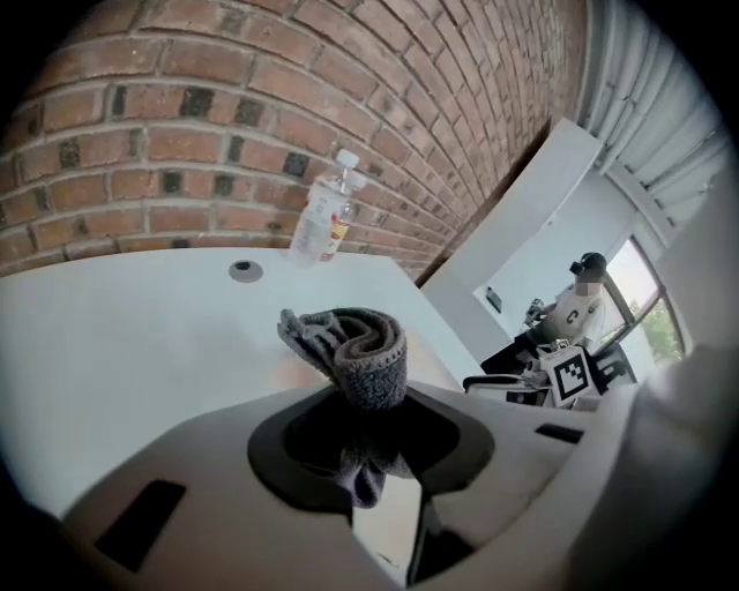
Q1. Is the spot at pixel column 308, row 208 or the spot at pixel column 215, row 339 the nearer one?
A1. spot at pixel column 215, row 339

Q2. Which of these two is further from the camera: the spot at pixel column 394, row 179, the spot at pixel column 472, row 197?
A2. spot at pixel column 472, row 197

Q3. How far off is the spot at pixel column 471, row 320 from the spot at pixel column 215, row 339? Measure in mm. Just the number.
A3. 1110

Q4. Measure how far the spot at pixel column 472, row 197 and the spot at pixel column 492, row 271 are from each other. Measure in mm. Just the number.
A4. 403

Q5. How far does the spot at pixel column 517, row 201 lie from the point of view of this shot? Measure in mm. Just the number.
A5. 676

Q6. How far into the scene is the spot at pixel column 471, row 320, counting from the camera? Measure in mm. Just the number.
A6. 935

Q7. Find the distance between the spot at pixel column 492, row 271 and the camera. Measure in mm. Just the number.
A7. 827

